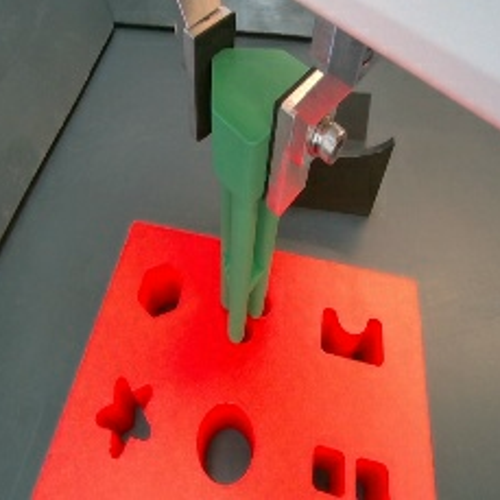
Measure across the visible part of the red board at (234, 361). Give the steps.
Actual span ≈ 23.2 cm
Opposite edges: (84, 361), (422, 361)
Apparent span = 422 - 84 = 338 px
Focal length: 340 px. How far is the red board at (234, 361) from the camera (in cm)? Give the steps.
Distance = focal length · actual span / apparent span = 340 · 23.2 / 338 = 23.3 cm
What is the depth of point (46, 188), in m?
0.385
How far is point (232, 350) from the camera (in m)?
0.237
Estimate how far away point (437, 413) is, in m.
0.256
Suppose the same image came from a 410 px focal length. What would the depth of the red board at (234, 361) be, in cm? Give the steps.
Distance = focal length · actual span / apparent span = 410 · 23.2 / 338 = 28.1 cm
